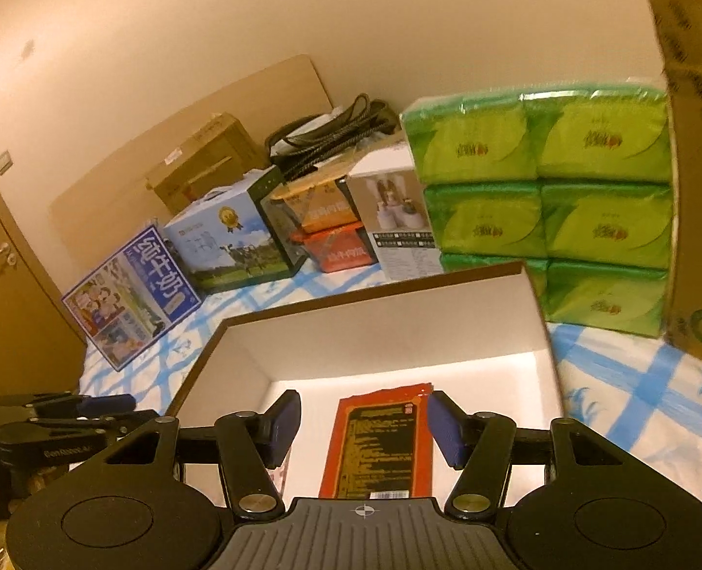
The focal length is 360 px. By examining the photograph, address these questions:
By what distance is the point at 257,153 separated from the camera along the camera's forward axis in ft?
4.336

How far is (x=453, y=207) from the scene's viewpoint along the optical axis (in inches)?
14.61

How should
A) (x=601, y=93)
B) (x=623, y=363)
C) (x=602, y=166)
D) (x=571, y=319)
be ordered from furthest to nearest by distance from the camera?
1. (x=571, y=319)
2. (x=623, y=363)
3. (x=602, y=166)
4. (x=601, y=93)

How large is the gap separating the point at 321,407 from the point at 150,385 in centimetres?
40.7

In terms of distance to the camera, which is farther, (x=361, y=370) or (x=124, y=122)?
(x=124, y=122)

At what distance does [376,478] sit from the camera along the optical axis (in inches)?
11.83

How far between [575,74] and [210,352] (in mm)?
932

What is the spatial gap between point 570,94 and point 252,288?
0.676m

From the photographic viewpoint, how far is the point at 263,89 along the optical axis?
1430 mm

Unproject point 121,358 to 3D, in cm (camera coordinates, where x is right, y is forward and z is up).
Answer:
(-53.7, 71.2, -16.1)

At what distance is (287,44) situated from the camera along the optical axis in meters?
1.426

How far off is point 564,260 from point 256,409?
1.298ft

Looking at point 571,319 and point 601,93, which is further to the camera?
point 571,319

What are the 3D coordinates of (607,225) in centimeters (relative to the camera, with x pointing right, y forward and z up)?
(23.1, 26.8, 5.8)

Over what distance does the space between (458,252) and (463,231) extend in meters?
0.029

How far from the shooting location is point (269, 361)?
0.444 m

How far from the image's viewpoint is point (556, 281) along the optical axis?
0.335 meters

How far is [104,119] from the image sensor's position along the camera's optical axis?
1.159 metres

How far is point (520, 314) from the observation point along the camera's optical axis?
12.42 inches

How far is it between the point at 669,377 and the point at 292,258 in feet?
2.137

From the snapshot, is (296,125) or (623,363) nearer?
(623,363)

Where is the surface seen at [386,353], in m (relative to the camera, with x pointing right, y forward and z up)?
(0.038, 0.388, -0.074)

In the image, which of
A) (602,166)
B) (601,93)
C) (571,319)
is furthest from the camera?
(571,319)
